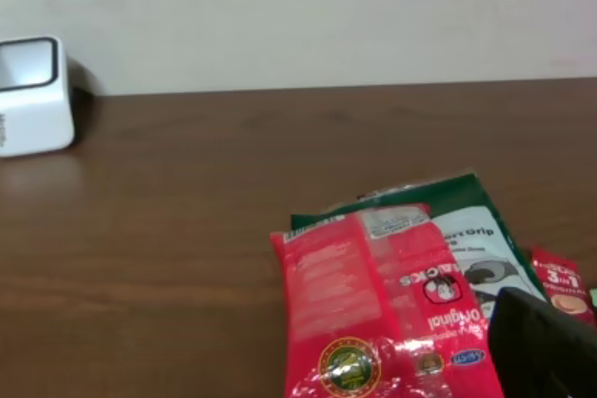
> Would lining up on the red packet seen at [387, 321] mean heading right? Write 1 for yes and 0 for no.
1
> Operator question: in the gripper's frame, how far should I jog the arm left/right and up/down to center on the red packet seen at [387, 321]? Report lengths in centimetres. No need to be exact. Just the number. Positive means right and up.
8, -10
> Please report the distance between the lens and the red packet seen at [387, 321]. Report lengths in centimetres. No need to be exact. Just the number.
24
